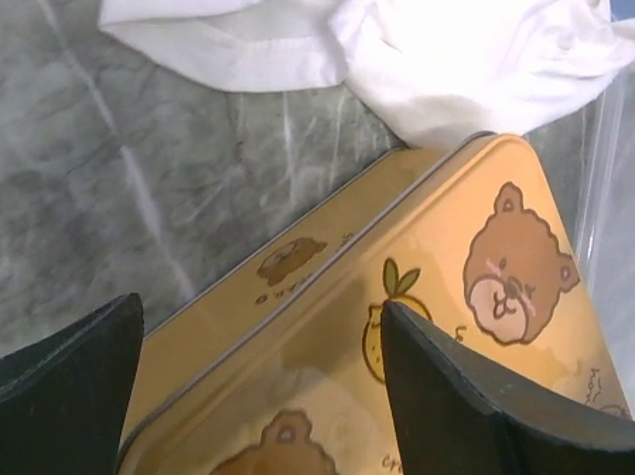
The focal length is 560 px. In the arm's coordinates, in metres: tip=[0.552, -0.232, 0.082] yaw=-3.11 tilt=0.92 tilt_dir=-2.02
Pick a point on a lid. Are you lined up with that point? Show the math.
Lid: pixel (313, 385)
Going straight down, the gripper lands at: (179, 279)
Offset right in the image ~ 0.015 m
Offset up in the image ~ -0.022 m
Image right, in the arm's axes = (cos(yaw), sin(yaw)) = (cos(-3.11), sin(-3.11)) = (-1.000, -0.032)
Image up, in the arm's axes = (-sin(yaw), cos(yaw)) = (0.032, -1.000)
Move = offset right * image right + offset up * image up = 0.015 * (-1.000, -0.032) + (-0.022) * (0.032, -1.000) = (-0.016, 0.022) m
Target = tip + move = (0.552, -0.232) + (-0.016, 0.022) = (0.536, -0.210) m
Length of the move = sqrt((-0.016)**2 + 0.022**2) = 0.027 m
Lined up (within 0.02 m)? 0.027 >= 0.02, so no
